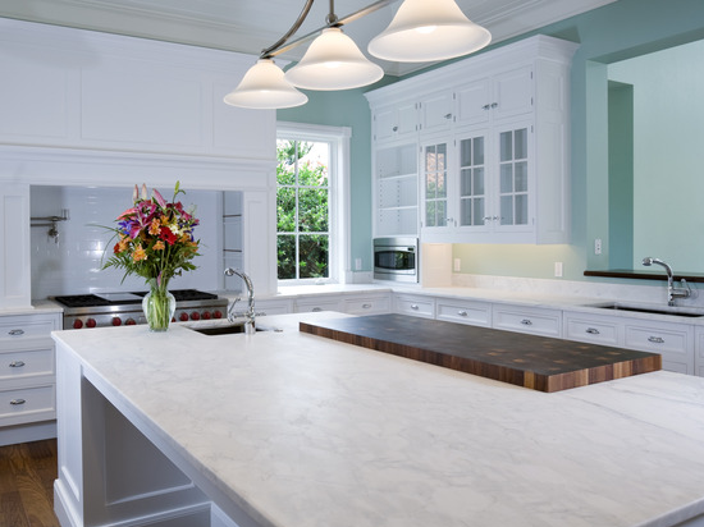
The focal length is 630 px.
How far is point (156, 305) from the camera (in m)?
2.891
